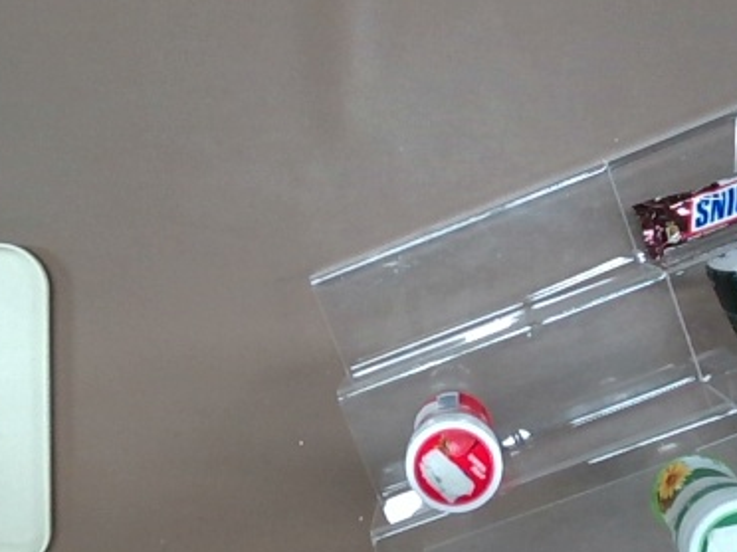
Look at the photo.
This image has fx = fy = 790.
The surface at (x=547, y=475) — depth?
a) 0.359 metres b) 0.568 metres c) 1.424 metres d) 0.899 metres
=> b
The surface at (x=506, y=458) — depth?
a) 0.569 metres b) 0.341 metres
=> a
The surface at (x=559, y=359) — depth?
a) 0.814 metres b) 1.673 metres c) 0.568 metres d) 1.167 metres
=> c
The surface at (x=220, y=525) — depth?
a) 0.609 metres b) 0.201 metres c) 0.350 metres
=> a
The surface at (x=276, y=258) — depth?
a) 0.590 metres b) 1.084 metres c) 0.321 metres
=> a
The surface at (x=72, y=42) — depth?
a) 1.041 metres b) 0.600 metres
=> b
